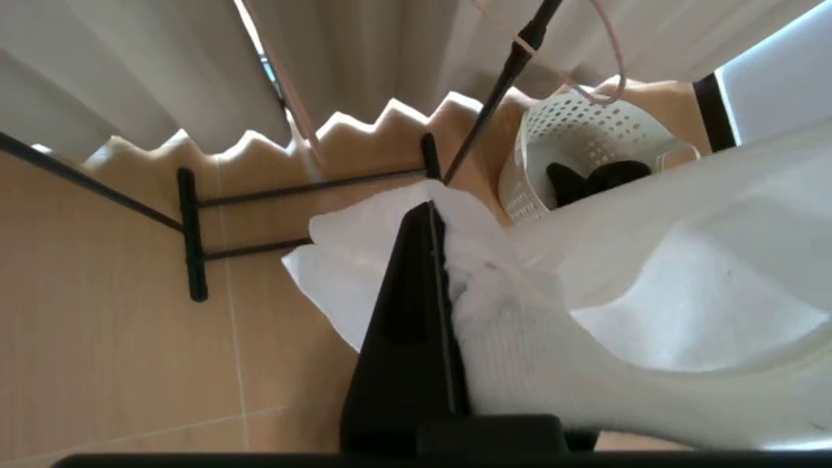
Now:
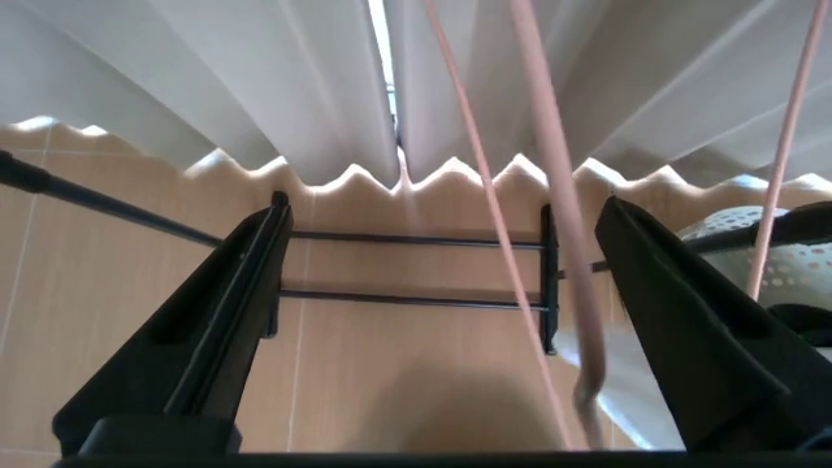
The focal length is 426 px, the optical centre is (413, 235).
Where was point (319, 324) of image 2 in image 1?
[245, 277]
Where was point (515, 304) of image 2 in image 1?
hidden
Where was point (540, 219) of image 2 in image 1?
[421, 151]
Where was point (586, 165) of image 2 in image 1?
[449, 98]
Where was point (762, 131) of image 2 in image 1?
[560, 39]
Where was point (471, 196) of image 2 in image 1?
[358, 142]
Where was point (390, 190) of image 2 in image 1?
[286, 149]
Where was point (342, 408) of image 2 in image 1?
[282, 345]
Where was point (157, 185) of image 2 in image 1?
[56, 184]
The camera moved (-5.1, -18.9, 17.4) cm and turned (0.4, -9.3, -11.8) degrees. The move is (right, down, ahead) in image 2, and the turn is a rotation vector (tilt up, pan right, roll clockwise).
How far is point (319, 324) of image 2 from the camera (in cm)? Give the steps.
Match in image 1: (245, 277)
Lens distortion: small
Without the rotation = (245, 277) rotated by (-0.4, 9.3, 11.8) degrees = (315, 251)
Disparity in y = 251 − 324 = -73 px
Pixels from centre = 251 − 235 = 16 px
Depth = (focal length × move down − pixels from centre × move ahead) ÷ disparity = (426 × (-18.9) − 16 × 17.4) ÷ (-73) = (-8051.4 − 278.4) ÷ (-73) = -8329.8 ÷ (-73) = 114.1 cm
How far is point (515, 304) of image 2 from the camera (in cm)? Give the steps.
Match in image 1: hidden, so can't triangulate
Estimated depth ≈ 112.2 cm
